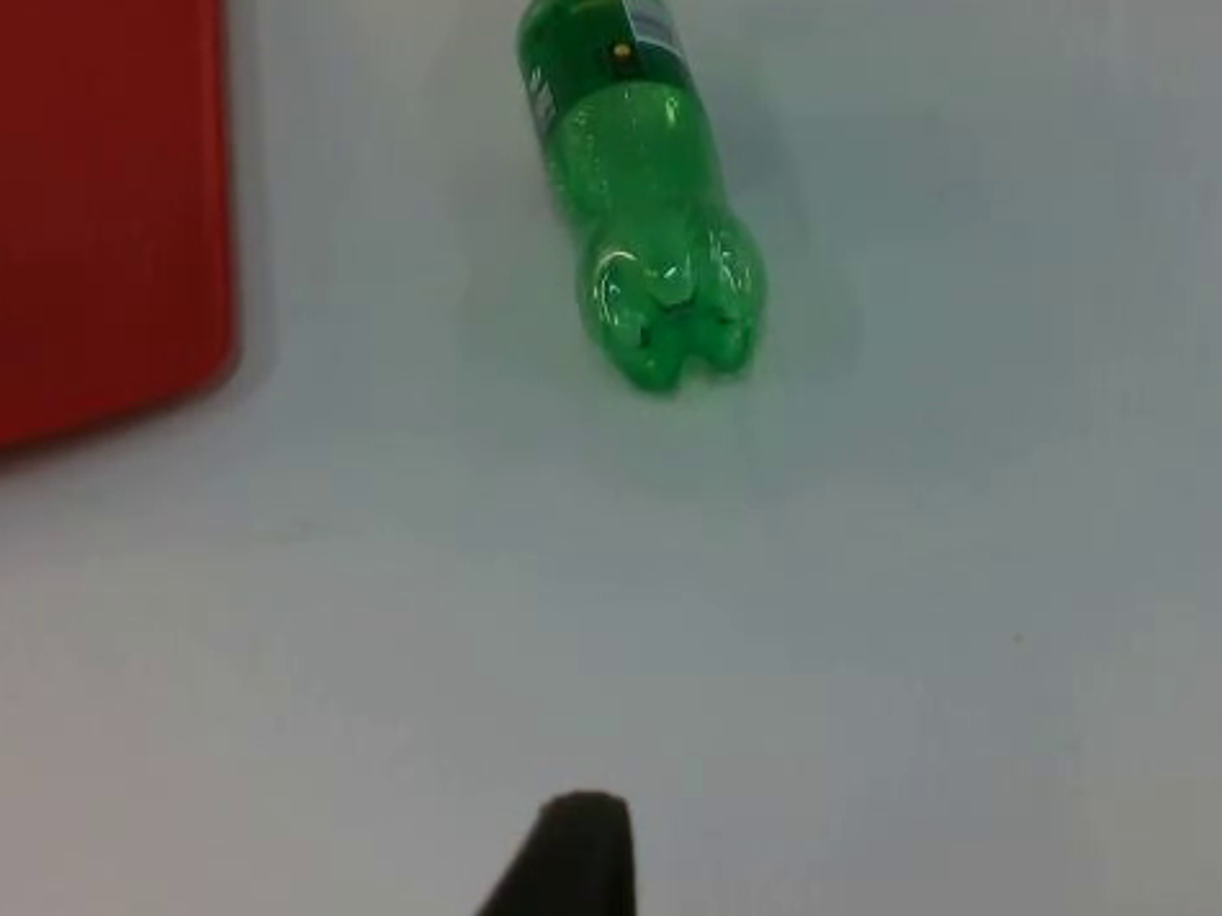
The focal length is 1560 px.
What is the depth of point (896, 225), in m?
0.57
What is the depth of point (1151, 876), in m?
0.40
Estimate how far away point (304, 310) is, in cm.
55.4
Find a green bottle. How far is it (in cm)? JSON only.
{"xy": [670, 274], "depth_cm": 48.7}
